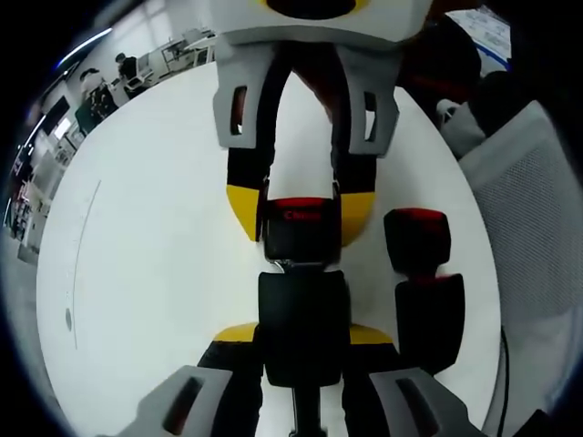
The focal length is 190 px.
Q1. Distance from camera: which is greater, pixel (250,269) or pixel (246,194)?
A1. pixel (250,269)

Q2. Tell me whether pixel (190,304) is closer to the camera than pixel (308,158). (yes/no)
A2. yes

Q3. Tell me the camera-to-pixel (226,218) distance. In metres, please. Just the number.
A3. 0.148

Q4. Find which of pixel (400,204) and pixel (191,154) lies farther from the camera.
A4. pixel (191,154)

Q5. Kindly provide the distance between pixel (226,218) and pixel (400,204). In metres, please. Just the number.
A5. 0.146

